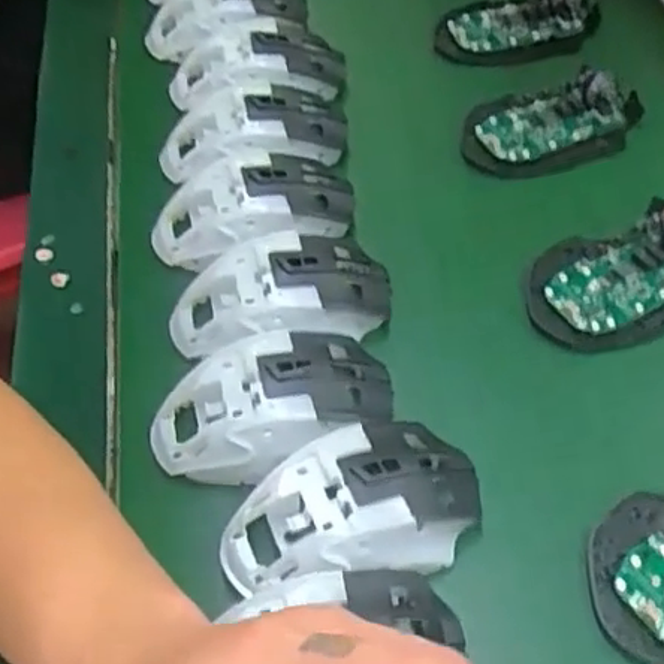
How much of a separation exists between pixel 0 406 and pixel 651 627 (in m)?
0.285

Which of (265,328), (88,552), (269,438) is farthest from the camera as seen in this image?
(265,328)

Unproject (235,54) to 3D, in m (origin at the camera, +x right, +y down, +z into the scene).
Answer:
(-0.064, -0.182, 0.571)

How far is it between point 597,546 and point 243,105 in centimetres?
31.9

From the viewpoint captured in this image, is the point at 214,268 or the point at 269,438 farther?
the point at 214,268

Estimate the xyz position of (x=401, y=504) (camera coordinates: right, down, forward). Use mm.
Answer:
(29, 73, 361)

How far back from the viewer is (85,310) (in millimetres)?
486

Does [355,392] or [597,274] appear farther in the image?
[597,274]

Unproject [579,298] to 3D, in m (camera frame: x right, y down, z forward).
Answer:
(0.131, -0.018, 0.461)

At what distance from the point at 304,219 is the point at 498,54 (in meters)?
0.217

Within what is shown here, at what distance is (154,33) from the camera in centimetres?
61.9

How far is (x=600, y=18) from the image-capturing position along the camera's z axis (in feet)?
2.029

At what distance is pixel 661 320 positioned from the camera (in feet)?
1.502

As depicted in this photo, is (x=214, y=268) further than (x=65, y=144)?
No

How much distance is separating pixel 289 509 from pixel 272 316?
106 millimetres

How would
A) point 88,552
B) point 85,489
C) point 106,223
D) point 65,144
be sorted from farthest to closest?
point 65,144
point 106,223
point 85,489
point 88,552

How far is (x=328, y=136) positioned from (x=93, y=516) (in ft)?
0.993

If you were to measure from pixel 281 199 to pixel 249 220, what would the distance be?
0.073 feet

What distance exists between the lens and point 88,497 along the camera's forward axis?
13.15 inches

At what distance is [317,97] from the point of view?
1.845ft

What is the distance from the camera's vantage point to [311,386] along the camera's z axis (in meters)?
0.406

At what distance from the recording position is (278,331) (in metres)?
0.422

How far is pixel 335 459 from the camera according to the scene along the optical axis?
1.232 ft
